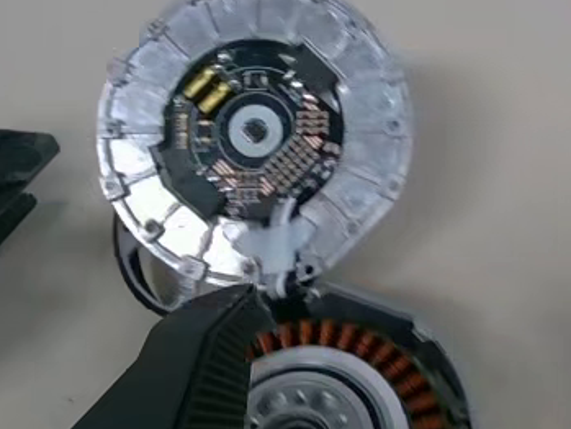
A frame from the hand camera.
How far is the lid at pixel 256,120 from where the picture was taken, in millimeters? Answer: 183 mm
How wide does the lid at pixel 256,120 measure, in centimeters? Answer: 8.8 cm
